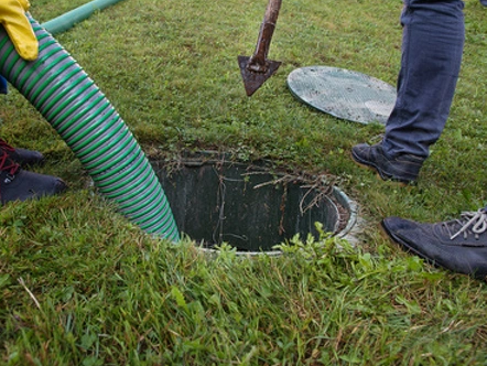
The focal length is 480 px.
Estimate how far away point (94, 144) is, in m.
0.94
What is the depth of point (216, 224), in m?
1.47
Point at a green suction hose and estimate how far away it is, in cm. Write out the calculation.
Pixel: (86, 127)
Edge pixels: (2, 28), (179, 237)
Size in pixels = √((179 - 2)² + (237 - 28)²) = 274 px
Real size ≈ 53.5 cm
Depth = focal length × real size / size in pixels = 480 × 53.5 / 274 = 93.7 cm
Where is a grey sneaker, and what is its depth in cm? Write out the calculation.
Pixel: (388, 164)
Edge pixels: (352, 151), (418, 173)
Size in pixels = √((418 - 352)² + (173 - 151)²) = 70 px
Real size ≈ 17.4 cm
Depth = focal length × real size / size in pixels = 480 × 17.4 / 70 = 119.3 cm
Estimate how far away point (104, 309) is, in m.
0.71
